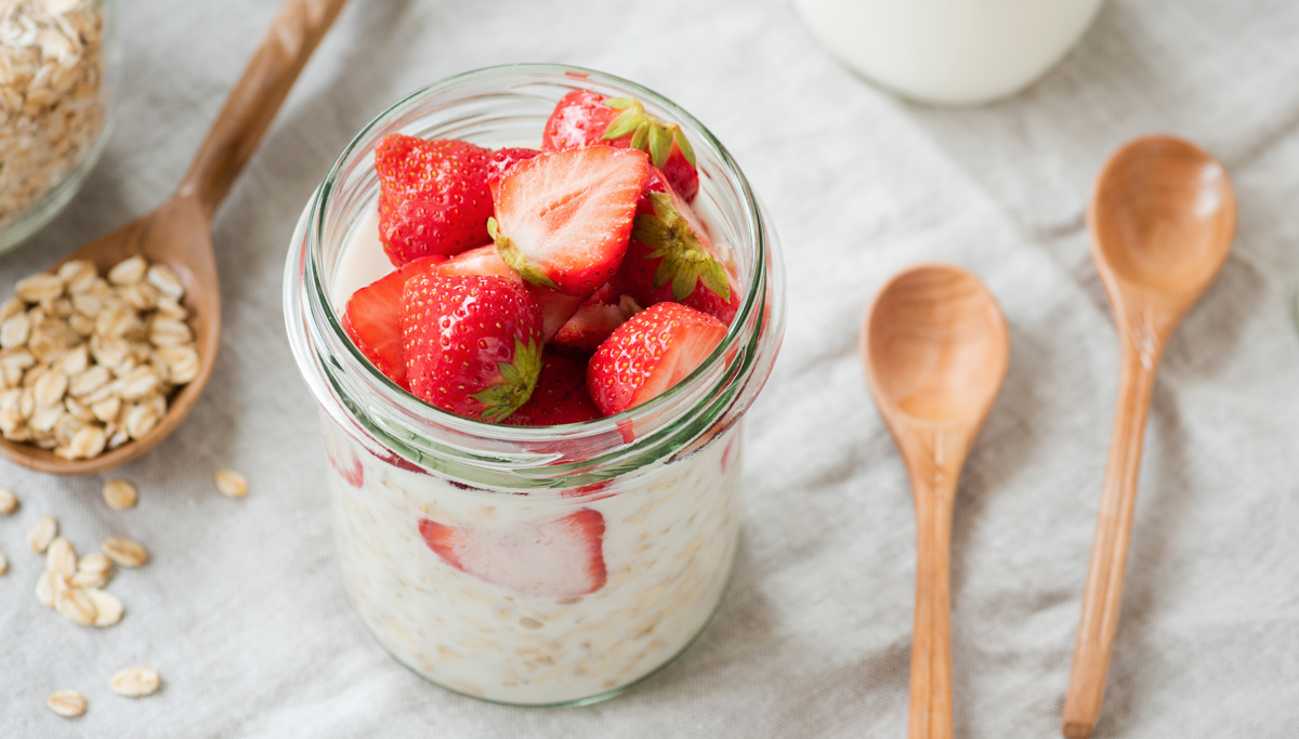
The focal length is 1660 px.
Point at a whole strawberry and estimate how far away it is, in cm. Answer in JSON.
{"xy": [622, 134], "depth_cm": 27.6}
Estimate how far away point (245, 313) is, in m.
0.381
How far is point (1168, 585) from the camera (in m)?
0.360
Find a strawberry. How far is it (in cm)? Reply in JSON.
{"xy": [527, 553], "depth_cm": 28.3}
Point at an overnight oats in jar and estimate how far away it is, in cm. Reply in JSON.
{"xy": [534, 377], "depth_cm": 26.0}
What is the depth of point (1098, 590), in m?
0.347
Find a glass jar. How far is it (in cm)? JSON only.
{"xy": [513, 497], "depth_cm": 27.0}
